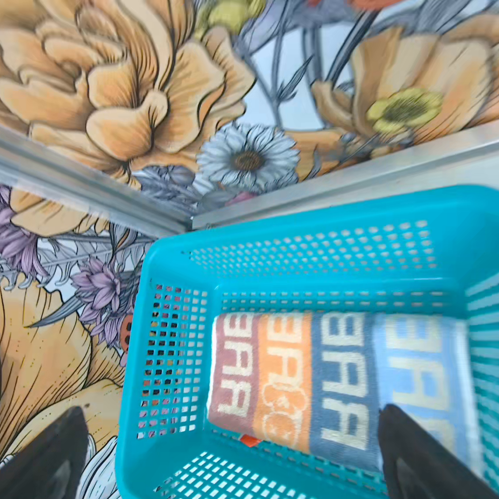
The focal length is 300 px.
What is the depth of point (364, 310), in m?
0.305
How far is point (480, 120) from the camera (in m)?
0.288
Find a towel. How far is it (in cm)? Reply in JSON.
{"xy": [308, 372], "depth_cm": 30.6}
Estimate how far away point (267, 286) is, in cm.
37.5
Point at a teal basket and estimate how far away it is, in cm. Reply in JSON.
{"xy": [428, 252], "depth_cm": 24.1}
